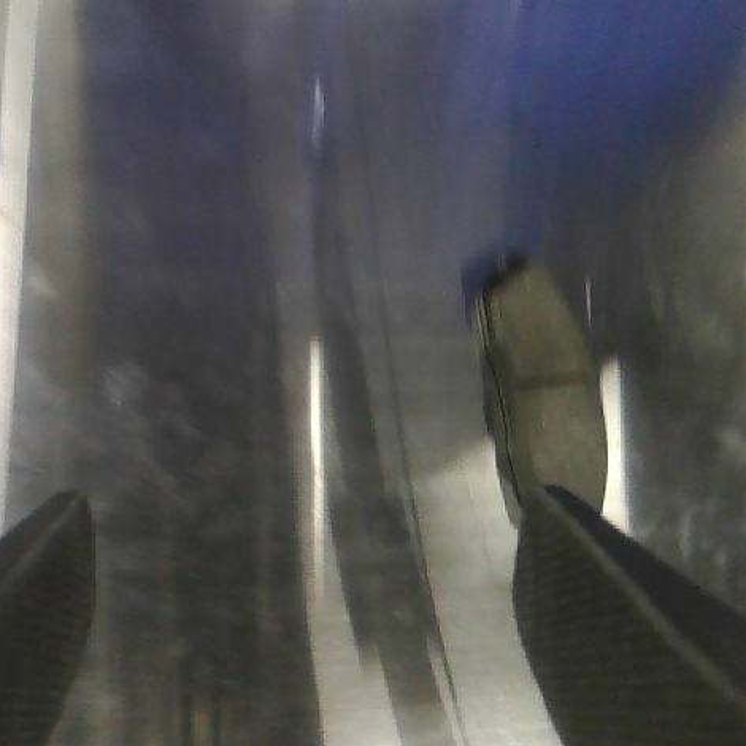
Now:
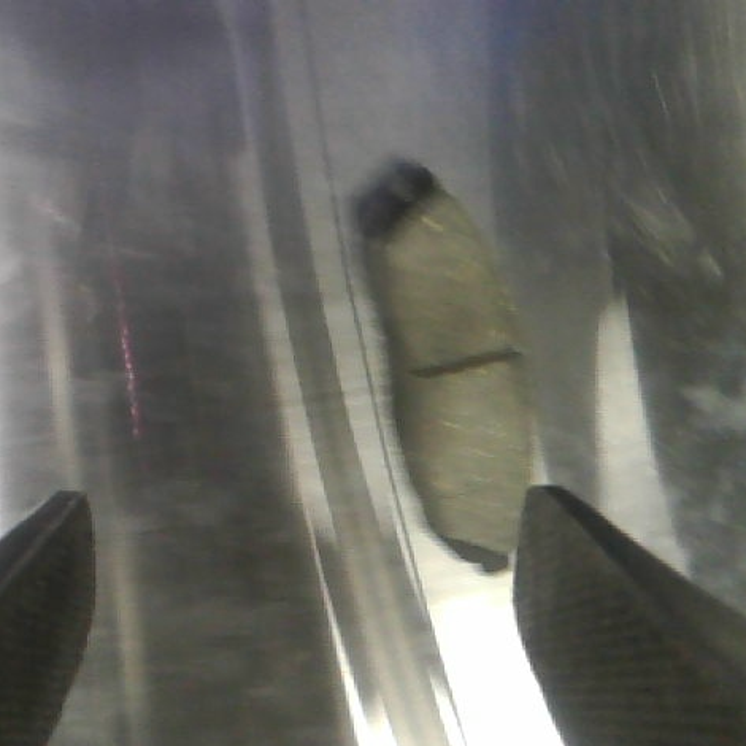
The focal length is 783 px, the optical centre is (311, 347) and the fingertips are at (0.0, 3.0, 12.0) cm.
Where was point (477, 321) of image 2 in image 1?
[563, 352]
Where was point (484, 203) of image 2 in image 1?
[562, 280]
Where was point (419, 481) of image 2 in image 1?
[521, 460]
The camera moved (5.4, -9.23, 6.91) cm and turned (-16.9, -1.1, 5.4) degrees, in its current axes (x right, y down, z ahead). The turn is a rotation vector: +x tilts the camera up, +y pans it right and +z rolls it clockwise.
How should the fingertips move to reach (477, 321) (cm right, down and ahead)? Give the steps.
In image 1: (563, 352)
Lens distortion: small
Without the rotation = (563, 352) rotated by (16.9, 1.1, -5.4) degrees = (580, 88)
Shift in y = 88 - 321 = -233 px
Pixels from centre = 88 - 347 = -259 px
Depth = (focal length * move down - pixels from centre * move ahead) / shift = (783 * (-9.23) - (-259) * 6.91) / (-233) = (-7227.09 - (-1789.69)) / (-233) = -5437.4 / (-233) = 23.3 cm
Right of the camera = (x - centre x) * depth / focal length = (477 - 311) * 23.3 / 783 = 4.9 cm
Down from the camera = (y - centre y) * depth / focal length = (321 - 347) * 23.3 / 783 = -0.8 cm
Offset = (right, down, depth) - fingertips = (4.9, -0.8, 23.3) - (0.0, 3.0, 12.0) = (4.9, -3.8, 11.3) cm
Between the fingers? no
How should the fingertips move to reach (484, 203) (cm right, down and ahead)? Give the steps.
In image 1: (562, 280)
Lens distortion: small
Without the rotation = (562, 280) rotated by (16.9, 1.1, -5.4) degrees = (580, 6)
Shift in y = 6 - 203 = -197 px
Pixels from centre = 6 - 347 = -341 px
Depth = (focal length * move down - pixels from centre * move ahead) / shift = (783 * (-9.23) - (-341) * 6.91) / (-197) = (-7227.09 - (-2356.31)) / (-197) = -4870.78 / (-197) = 24.7 cm
Right of the camera = (x - centre x) * depth / focal length = (484 - 311) * 24.7 / 783 = 5.5 cm
Down from the camera = (y - centre y) * depth / focal length = (203 - 347) * 24.7 / 783 = -4.5 cm
Offset = (right, down, depth) - fingertips = (5.5, -4.5, 24.7) - (0.0, 3.0, 12.0) = (5.5, -7.5, 12.7) cm
Between the fingers? no
